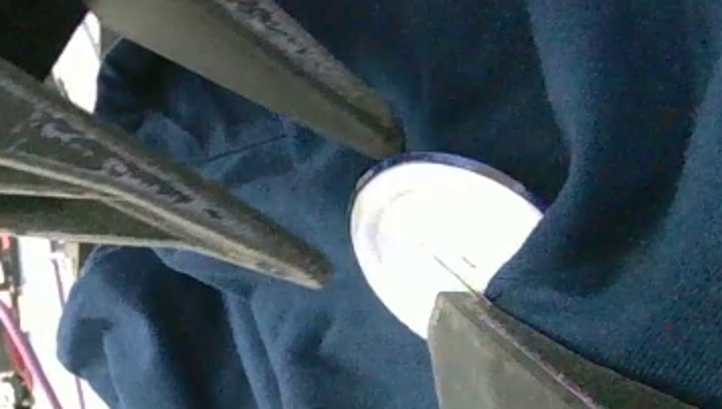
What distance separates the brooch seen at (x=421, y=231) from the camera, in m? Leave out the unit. 0.147
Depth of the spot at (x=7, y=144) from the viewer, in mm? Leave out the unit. 126
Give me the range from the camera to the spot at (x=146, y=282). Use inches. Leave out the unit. 10.9
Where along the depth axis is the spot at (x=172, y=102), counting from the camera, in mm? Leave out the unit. 227
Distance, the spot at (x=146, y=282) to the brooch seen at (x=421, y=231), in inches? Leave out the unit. 6.0
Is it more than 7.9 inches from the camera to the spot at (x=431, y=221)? Nope
